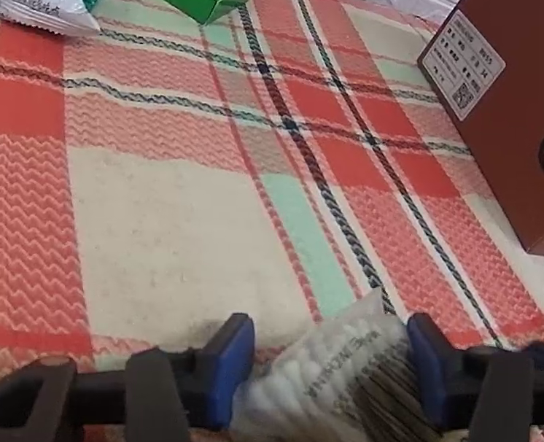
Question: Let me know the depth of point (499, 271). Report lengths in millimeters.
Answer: roughly 245 millimeters

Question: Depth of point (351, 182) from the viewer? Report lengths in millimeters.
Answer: roughly 245 millimeters

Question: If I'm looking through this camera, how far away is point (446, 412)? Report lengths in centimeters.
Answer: roughly 10 centimeters

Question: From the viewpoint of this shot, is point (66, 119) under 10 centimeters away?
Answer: no

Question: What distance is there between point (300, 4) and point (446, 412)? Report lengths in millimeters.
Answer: roughly 330 millimeters

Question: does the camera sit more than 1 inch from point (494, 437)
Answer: yes

